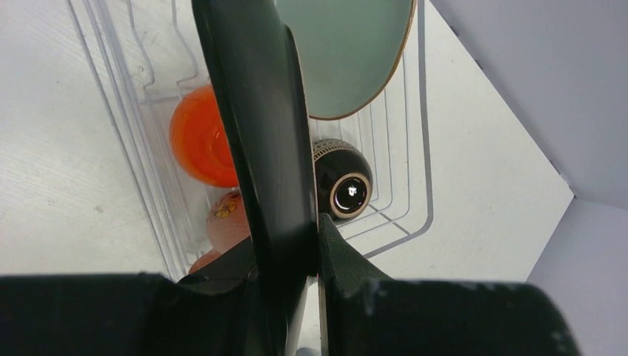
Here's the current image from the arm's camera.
> So how far away from us is the spot at pixel [434, 133] in this picture?
About 20.7 inches.
> So how far away from us is the spot at pixel [559, 298] in this picture?
About 29.5 inches.
> So how far away from us is the spot at pixel [615, 223] in this picture?
About 29.1 inches.
> So how far away from us is the spot at pixel [381, 70] in this picture?
About 9.9 inches.
> So how far away from us is the spot at pixel [179, 230] in this picture?
About 15.0 inches.
> So how far away from us is the spot at pixel [137, 264] in this picture?
About 14.5 inches.
> I need to know if the spot at pixel [184, 176] is closer than 20 inches to the camera.
Yes.
> distance from the spot at pixel [381, 70] to the spot at pixel [137, 264]?
Around 13.3 inches.
